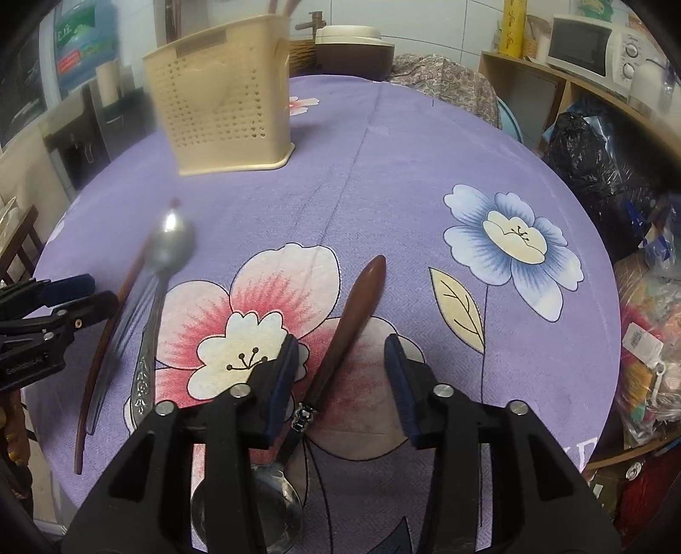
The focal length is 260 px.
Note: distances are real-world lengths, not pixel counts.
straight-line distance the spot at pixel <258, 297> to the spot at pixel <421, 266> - 102 millimeters
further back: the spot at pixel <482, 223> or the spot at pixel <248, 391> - the spot at pixel <482, 223>
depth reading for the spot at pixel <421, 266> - 162 millimeters
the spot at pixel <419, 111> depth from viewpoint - 368 millimeters
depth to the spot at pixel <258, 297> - 147 millimeters
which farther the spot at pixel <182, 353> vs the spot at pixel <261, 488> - the spot at pixel <182, 353>
